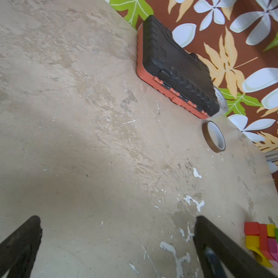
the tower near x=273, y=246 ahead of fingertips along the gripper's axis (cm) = 13
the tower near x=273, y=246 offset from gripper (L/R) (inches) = right: 13
